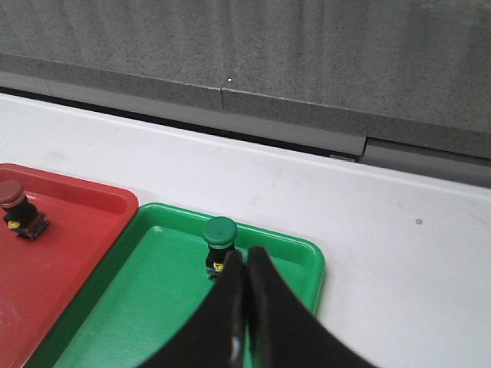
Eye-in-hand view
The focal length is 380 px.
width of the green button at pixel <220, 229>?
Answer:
Approximately 0.036 meters
